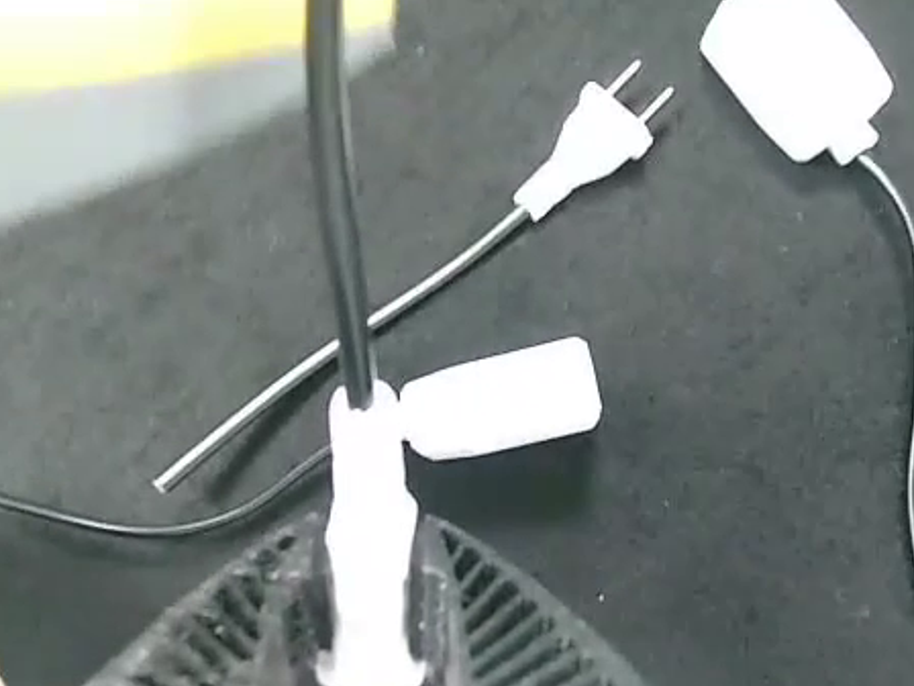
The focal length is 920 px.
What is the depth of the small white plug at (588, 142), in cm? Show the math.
True size ≈ 2.0 cm
Edge pixels: (563, 126), (623, 165)
Size in pixels = √((623 - 563)² + (165 - 126)²) = 72 px
Depth = focal length × true size / size in pixels = 920 × 2.0 / 72 = 25.6 cm
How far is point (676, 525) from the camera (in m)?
0.249
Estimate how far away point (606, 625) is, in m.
0.245
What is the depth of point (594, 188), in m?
0.269
